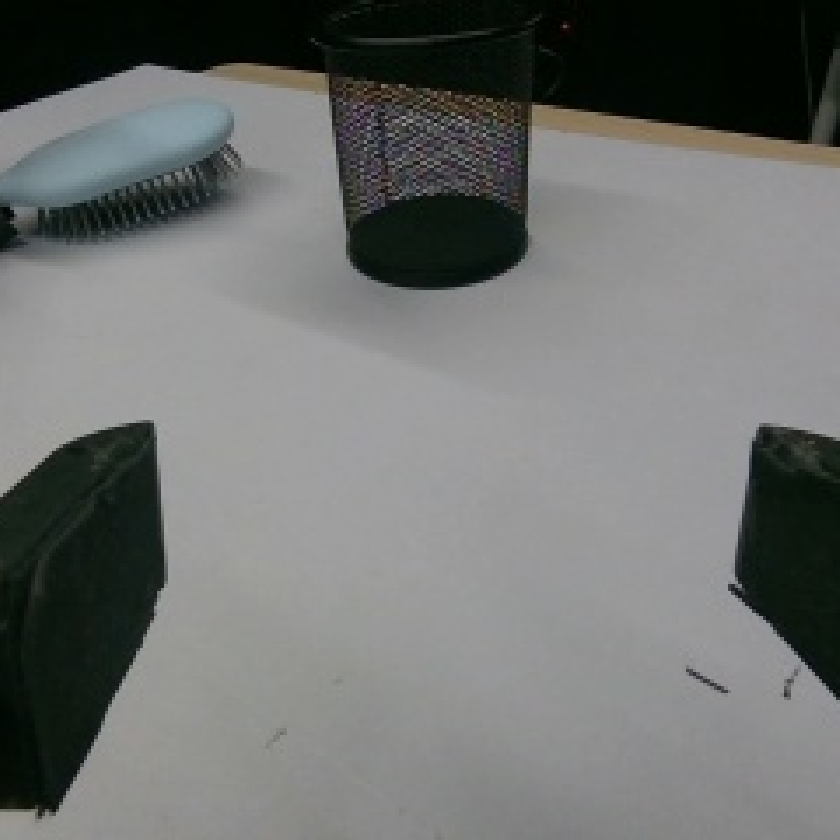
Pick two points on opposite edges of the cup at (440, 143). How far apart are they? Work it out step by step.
True size: about 7.5 cm
Edges: (337, 143), (526, 143)
Size in the image = 526 - 337 = 189 px
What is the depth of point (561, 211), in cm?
37.1
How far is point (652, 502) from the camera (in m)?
0.221
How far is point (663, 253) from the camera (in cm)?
33.1
